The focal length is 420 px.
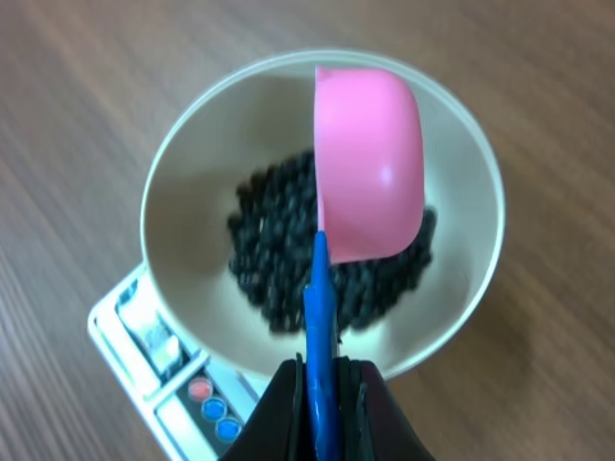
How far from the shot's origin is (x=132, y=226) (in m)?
0.31

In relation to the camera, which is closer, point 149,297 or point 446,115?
point 446,115

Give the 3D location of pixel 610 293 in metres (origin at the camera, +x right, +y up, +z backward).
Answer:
(0.197, -0.041, -0.256)

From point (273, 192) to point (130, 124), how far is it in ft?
0.55

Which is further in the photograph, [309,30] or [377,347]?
[309,30]

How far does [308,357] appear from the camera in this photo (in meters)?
0.08

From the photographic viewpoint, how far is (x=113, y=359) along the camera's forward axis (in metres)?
0.27

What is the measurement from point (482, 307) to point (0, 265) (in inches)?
13.55

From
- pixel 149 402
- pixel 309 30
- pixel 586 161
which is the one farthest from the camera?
pixel 309 30

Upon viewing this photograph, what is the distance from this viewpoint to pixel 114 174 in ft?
1.09

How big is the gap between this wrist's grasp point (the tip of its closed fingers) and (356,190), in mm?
56

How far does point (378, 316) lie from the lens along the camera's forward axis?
0.749 ft

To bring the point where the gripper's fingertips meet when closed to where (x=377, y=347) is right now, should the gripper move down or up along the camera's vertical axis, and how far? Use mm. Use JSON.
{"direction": "down", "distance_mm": 26}

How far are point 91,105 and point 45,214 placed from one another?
100 mm

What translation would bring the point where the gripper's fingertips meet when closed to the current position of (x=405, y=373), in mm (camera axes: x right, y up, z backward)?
(56, -55, -161)

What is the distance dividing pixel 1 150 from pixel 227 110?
24.2 centimetres

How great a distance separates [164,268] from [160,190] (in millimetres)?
40

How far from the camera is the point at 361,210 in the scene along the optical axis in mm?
125

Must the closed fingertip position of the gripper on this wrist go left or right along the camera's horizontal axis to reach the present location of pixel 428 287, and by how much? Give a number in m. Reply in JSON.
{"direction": "right", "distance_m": 0.061}

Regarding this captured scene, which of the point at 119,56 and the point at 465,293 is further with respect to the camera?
the point at 119,56

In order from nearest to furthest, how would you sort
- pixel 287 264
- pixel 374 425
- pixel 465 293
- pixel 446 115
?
pixel 374 425 → pixel 465 293 → pixel 446 115 → pixel 287 264

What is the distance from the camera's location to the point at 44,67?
0.38m

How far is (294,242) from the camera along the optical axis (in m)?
0.24

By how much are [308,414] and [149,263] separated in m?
0.14

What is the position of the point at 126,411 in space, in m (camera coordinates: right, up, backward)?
(-0.115, -0.116, -0.270)

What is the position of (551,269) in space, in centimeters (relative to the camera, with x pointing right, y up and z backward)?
(16.3, -2.6, -26.6)

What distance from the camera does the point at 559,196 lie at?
11.10 inches
